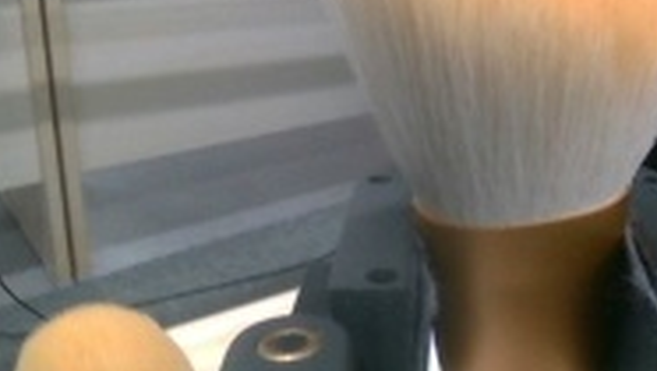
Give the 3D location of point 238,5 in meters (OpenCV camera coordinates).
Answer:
(-0.174, -0.359, 1.559)

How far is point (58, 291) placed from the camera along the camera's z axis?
1591 millimetres

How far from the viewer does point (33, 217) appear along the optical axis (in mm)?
1607

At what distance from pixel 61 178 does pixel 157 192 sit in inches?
12.66

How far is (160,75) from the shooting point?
1.536 metres

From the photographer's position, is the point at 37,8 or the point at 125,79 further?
the point at 125,79

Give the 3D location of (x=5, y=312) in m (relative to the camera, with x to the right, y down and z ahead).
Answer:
(-0.593, 0.236, 1.523)

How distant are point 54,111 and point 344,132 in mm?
758

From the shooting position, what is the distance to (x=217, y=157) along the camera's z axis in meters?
1.848

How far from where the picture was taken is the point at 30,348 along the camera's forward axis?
7.90 inches

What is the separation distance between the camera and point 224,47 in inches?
62.45

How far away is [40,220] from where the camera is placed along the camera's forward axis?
157.0 cm

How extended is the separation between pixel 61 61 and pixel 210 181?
0.518 metres

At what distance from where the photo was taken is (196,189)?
6.026 ft

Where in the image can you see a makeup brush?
(517,143)

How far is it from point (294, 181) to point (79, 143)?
1.937 ft
